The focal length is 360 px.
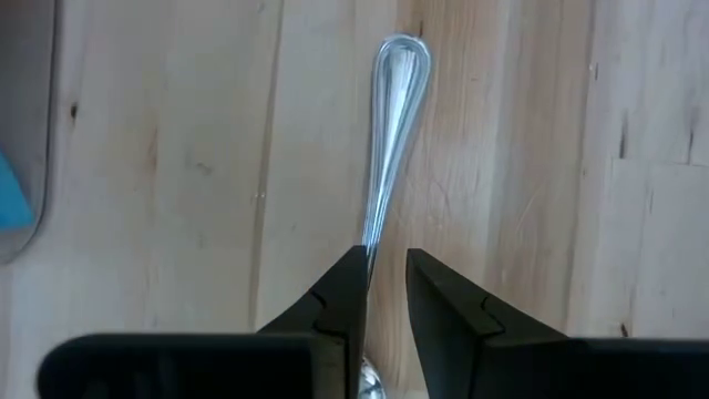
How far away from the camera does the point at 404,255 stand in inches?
5.52

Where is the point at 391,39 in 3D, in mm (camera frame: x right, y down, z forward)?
(14, -63, 138)

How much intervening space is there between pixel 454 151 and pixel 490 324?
3.52 inches

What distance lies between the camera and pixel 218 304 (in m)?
0.140

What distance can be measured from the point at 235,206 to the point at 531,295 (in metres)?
0.120

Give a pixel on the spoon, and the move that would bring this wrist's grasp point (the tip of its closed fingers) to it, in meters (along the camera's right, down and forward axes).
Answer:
(394, 144), offset (0.005, -0.041, 0.029)

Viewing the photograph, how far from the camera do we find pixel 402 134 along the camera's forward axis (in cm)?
13.9

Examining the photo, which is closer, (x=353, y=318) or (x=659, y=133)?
(x=353, y=318)

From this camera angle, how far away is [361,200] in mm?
140

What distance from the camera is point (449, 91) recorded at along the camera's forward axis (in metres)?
0.139

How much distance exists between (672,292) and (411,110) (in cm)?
12.6

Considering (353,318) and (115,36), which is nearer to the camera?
(353,318)

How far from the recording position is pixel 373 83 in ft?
0.454

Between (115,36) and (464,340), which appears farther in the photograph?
(115,36)

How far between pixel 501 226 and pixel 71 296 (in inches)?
6.68

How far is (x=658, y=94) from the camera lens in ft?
0.459

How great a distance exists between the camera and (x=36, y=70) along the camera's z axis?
0.449 feet

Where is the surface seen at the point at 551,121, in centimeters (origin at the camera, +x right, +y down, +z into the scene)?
(7.6, -3.2, 14.0)
